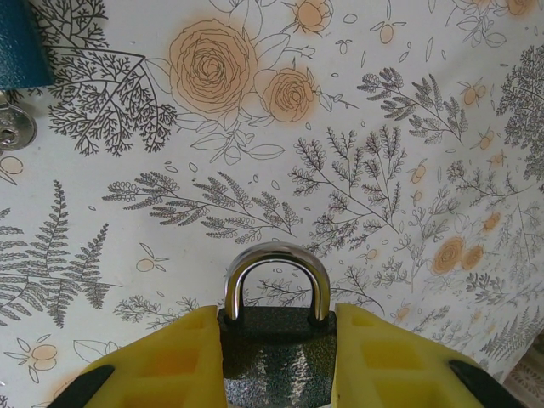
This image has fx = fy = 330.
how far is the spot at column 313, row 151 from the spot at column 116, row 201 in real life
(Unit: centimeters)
10.6 cm.
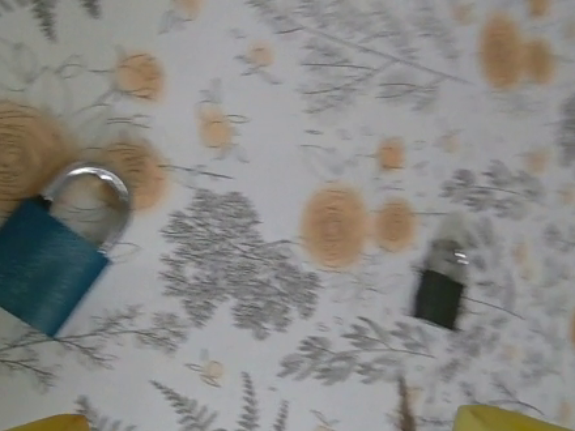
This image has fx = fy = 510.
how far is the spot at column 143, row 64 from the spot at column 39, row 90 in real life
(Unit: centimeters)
4.1 cm.
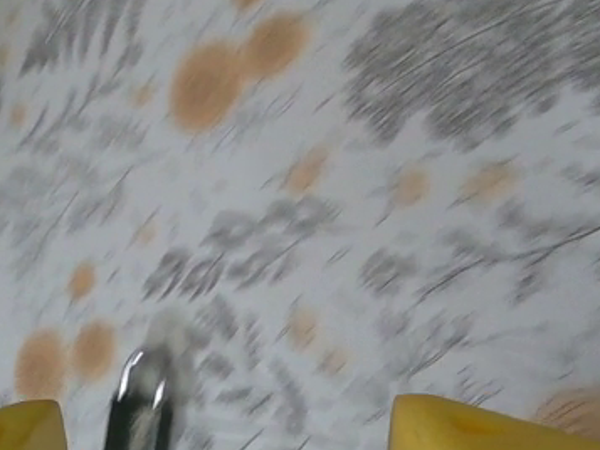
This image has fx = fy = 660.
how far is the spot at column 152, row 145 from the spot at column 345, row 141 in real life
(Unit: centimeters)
11.1 cm.
